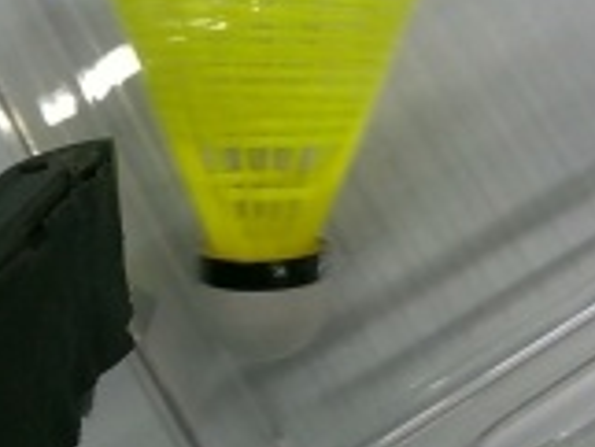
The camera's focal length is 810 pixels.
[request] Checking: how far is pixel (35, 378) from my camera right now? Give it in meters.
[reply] Somewhere near 0.081 meters.
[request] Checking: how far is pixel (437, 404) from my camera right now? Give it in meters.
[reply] Somewhere near 0.187 meters.
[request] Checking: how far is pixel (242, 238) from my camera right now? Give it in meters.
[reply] Somewhere near 0.164 meters.
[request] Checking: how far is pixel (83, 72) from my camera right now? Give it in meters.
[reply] Somewhere near 0.194 meters.
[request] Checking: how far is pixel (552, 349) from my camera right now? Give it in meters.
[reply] Somewhere near 0.187 meters.
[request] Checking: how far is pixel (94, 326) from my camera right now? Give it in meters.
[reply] Somewhere near 0.094 meters.
